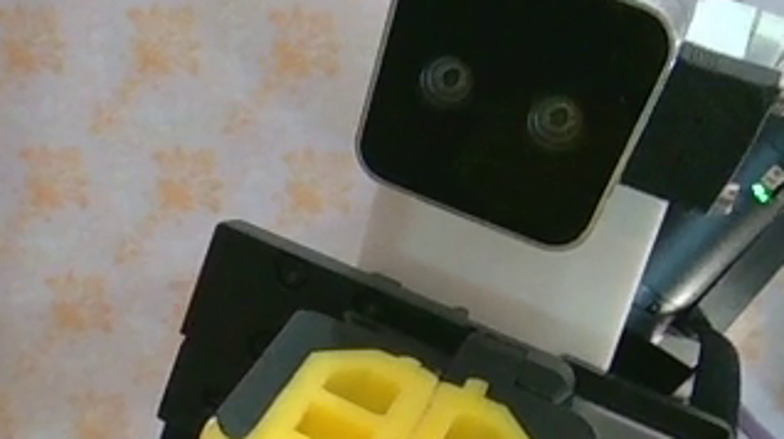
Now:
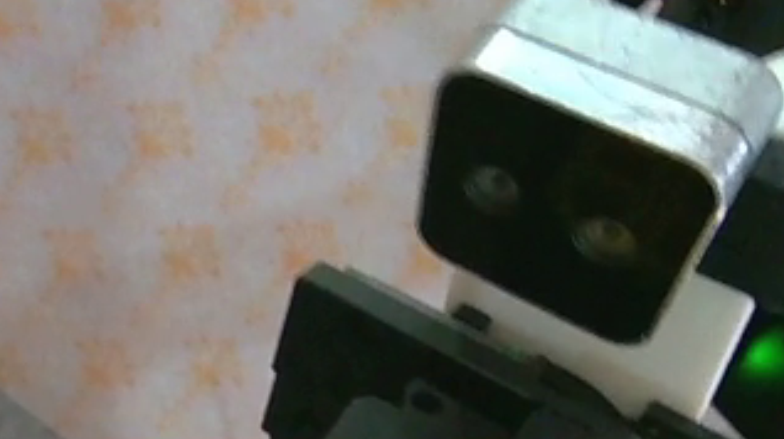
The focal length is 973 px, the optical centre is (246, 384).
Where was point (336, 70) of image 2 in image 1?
[240, 129]
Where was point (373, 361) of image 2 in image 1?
moved
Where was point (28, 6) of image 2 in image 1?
out of view
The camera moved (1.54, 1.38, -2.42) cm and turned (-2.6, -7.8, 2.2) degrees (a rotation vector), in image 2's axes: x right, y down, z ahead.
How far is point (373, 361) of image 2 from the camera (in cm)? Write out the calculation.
Match in image 1: it moved, so can't triangulate
Estimated depth ≈ 18.5 cm
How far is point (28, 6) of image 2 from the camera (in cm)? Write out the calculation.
Match in image 1: out of view, so can't triangulate
Estimated depth ≈ 70.7 cm
